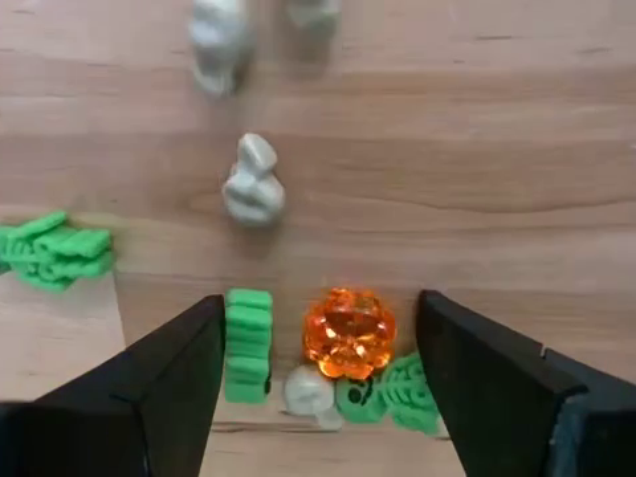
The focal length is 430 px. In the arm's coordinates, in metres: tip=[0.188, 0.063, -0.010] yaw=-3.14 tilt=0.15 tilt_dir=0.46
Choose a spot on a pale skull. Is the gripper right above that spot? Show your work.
Pale skull: at (310, 390)
Where the gripper would land: (327, 310)
Offset right in the picture ~ -0.004 m
Offset up in the picture ~ -0.021 m
Picture right, in the arm's axes = (cos(yaw), sin(yaw)) = (cos(-3.14), sin(-3.14)) = (-1.000, -0.002)
Picture up, in the arm's axes = (-sin(yaw), cos(yaw)) = (0.002, -1.000)
Move = offset right * picture right + offset up * picture up = -0.004 * (-1.000, -0.002) + (-0.021) * (0.002, -1.000) = (0.004, 0.021) m
Goal = tip + move = (0.188, 0.063) + (0.004, 0.021) = (0.192, 0.084) m
Distance to move = sqrt(0.004**2 + 0.021**2) = 0.021 m
Lined up (within 0.02 m)? 0.021 >= 0.02, so no
